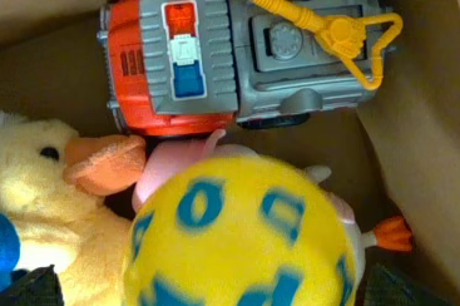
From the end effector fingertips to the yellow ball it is 9 mm.
